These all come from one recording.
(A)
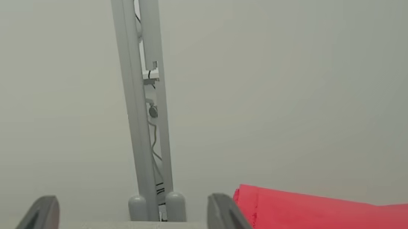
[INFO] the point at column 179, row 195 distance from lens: 70.7 centimetres
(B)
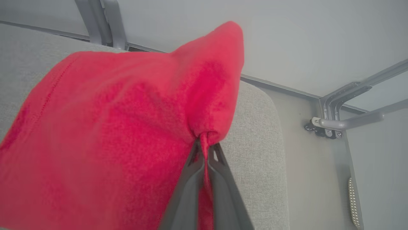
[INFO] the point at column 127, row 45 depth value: 55.8 centimetres
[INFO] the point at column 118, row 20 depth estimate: 46.2 centimetres
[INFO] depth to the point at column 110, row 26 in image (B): 48.4 centimetres
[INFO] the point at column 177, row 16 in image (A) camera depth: 60.0 centimetres
